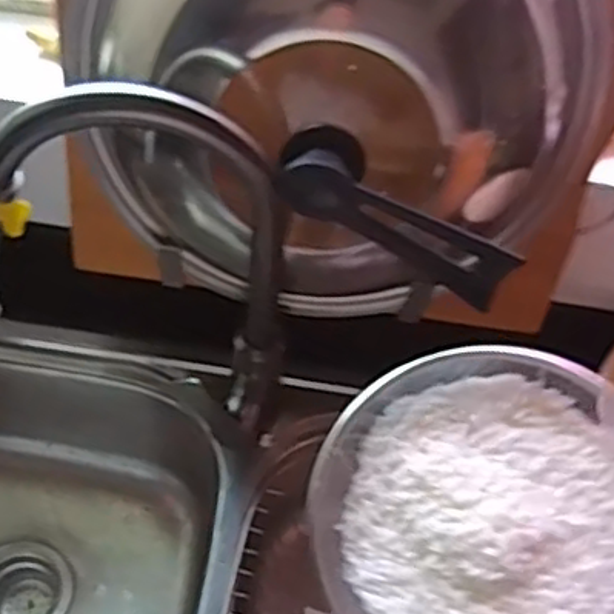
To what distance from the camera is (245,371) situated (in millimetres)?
734

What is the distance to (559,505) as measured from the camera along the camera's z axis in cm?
53.5

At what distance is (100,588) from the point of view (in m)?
0.89

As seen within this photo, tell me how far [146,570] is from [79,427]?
17.4cm

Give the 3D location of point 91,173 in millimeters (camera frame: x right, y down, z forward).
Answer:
(-173, -104, 708)

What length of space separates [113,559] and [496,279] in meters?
0.55

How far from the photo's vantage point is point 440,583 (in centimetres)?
52.0

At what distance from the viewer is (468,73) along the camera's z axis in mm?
656

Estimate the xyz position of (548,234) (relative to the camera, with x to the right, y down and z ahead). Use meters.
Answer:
(0.181, -0.051, 0.708)

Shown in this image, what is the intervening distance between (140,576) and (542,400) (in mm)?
528

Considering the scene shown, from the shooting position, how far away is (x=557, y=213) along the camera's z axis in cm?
70.0

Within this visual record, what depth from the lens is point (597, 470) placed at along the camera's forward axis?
54.1 centimetres

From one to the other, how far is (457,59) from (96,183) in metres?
0.29

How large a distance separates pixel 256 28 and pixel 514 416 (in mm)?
319

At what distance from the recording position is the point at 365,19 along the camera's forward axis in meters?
0.65

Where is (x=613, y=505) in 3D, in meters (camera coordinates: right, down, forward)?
(0.180, 0.119, 0.535)

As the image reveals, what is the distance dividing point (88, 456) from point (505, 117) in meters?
0.57

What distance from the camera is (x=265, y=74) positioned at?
0.64 metres
